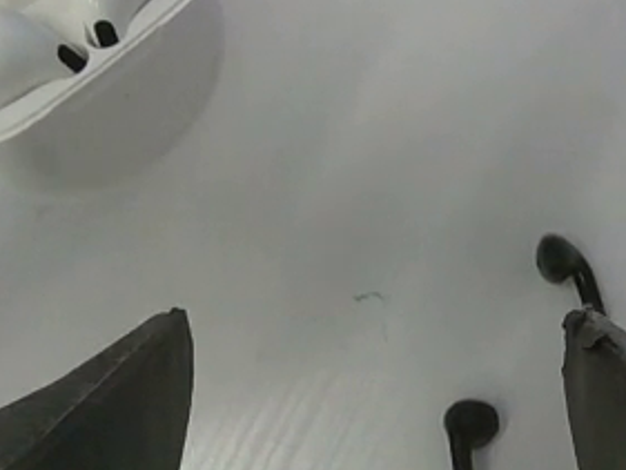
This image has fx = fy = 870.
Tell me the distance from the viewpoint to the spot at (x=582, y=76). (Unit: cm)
28.7cm
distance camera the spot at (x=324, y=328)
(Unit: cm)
28.2cm
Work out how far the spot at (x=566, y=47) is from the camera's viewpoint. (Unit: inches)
11.5in
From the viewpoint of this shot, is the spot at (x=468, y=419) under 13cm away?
no
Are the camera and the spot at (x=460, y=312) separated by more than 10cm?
yes
